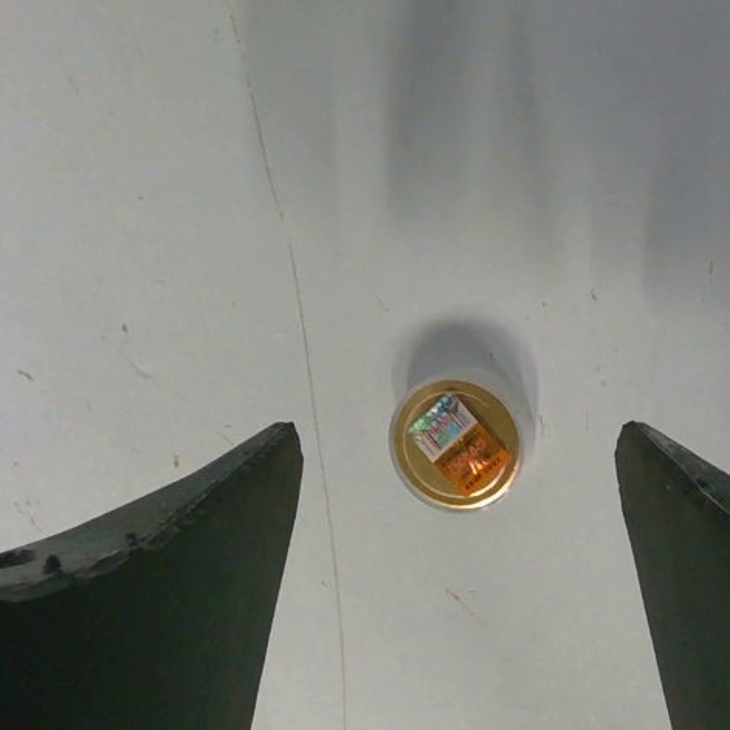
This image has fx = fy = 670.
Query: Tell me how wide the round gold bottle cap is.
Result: I'd put it at 37 millimetres.
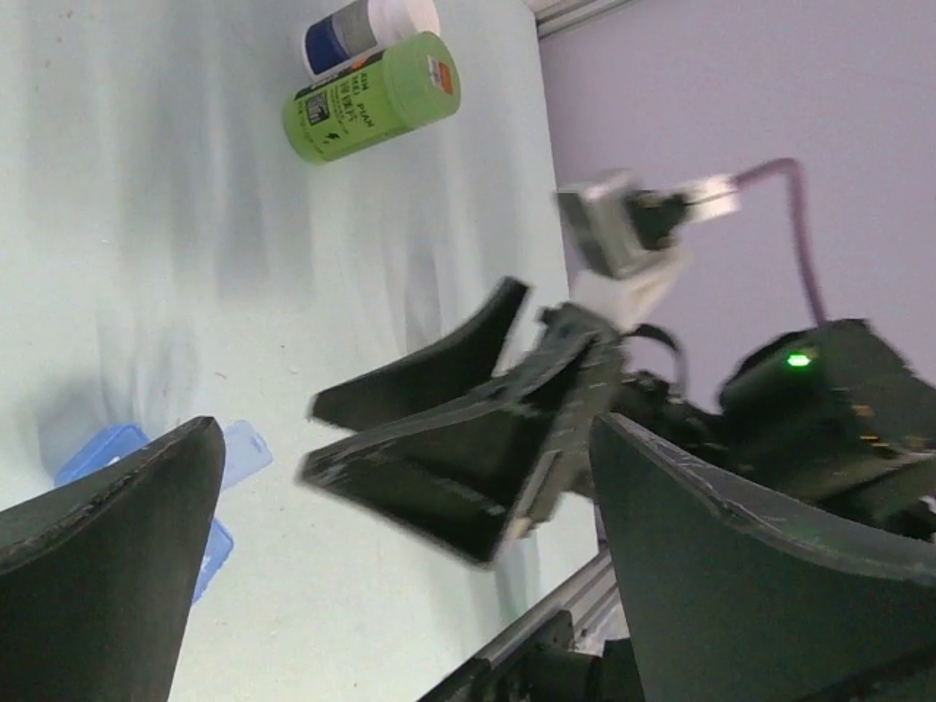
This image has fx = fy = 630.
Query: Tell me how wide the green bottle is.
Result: I'd put it at 47 millimetres.
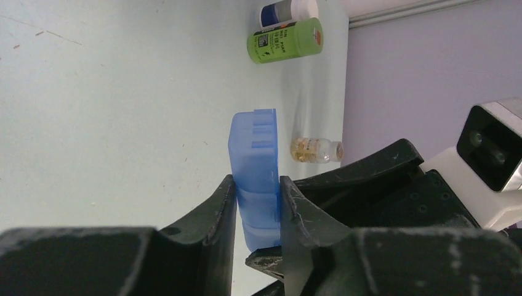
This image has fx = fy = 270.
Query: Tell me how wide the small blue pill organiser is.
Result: I'd put it at 20 millimetres.
